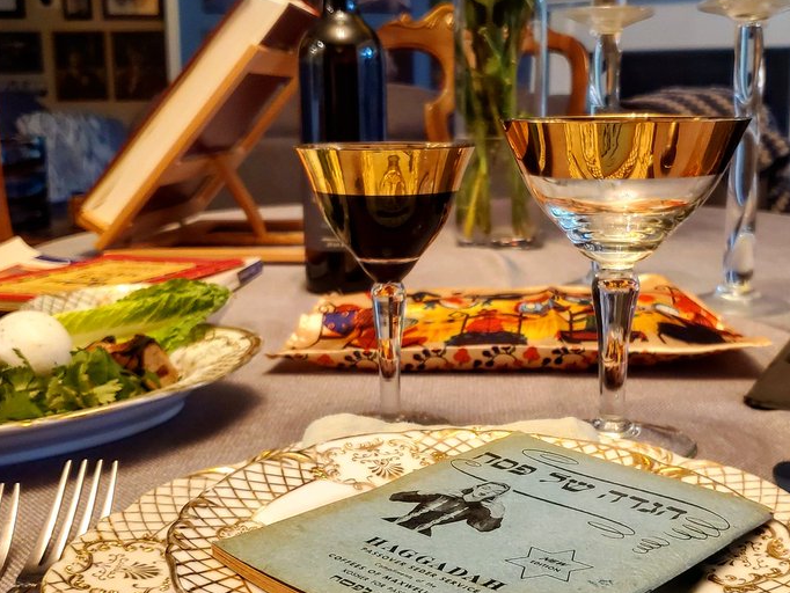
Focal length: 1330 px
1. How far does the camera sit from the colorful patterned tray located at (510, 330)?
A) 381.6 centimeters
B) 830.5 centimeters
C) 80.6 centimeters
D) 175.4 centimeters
C)
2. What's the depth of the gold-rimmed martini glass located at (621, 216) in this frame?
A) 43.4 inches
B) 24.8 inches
B)
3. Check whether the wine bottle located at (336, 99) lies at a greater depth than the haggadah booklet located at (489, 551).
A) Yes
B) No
A)
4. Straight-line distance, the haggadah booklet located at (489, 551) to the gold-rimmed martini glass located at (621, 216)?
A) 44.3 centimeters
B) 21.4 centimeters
B)
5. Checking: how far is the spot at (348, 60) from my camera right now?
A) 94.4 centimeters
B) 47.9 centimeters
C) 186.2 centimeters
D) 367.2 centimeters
A)
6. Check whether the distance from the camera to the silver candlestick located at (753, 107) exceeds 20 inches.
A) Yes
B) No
A)
